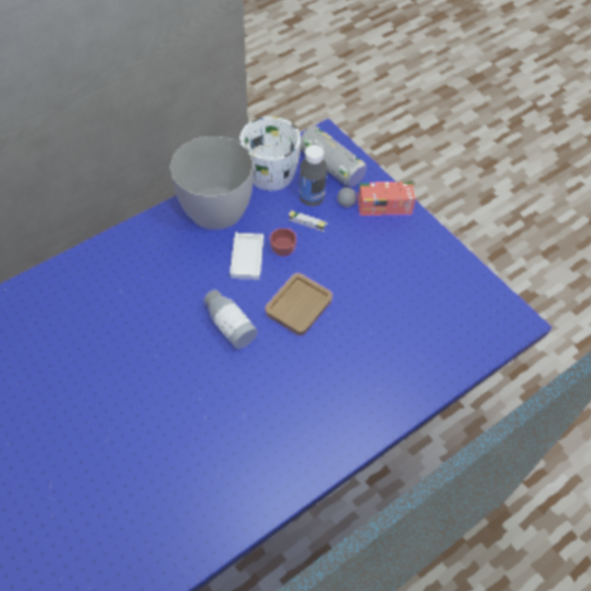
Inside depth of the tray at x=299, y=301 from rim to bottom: 8 mm
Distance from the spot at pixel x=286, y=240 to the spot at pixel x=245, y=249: 74 mm
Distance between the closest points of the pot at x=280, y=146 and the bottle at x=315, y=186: 18 mm
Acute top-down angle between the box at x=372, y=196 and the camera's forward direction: 84°
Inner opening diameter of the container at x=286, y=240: 42 mm
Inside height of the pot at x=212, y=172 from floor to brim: 109 mm
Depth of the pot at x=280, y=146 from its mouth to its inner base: 84 mm
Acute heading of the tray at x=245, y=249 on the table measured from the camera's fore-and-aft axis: 1°
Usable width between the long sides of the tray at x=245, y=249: 42 mm
